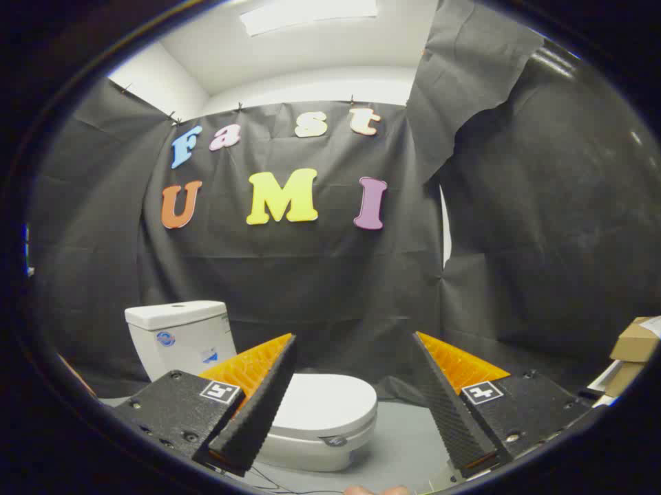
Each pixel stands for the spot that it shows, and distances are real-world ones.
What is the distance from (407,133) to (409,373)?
5.297 feet

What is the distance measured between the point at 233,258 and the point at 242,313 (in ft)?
1.134

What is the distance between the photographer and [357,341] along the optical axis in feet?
3.758

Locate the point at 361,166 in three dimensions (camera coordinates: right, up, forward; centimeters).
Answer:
(15.7, 51.5, 113.5)

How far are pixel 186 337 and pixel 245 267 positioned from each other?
0.678 metres

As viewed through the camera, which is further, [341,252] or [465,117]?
[341,252]

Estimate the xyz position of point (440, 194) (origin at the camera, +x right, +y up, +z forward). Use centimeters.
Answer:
(53.6, 30.9, 97.4)

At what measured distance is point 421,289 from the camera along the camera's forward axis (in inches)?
39.93

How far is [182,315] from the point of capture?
0.479 metres

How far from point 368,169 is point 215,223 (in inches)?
35.51

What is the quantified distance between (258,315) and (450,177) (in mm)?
1237

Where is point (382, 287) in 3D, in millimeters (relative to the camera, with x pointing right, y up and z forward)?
(270, -243, 1125)

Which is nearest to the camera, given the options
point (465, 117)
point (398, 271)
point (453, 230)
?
point (465, 117)

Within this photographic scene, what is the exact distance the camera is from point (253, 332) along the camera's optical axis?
1.121 m

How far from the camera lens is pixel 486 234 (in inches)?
24.65

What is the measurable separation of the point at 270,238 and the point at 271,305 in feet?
1.343

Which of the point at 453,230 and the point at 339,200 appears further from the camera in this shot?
the point at 339,200

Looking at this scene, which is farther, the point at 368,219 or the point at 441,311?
the point at 368,219

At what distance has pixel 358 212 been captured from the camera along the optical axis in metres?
1.120

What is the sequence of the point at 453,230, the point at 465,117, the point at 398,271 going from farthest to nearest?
the point at 398,271, the point at 453,230, the point at 465,117

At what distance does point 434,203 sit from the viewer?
0.984m

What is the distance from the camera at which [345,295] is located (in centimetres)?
114.0

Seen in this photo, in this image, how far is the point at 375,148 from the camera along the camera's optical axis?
1.149 metres
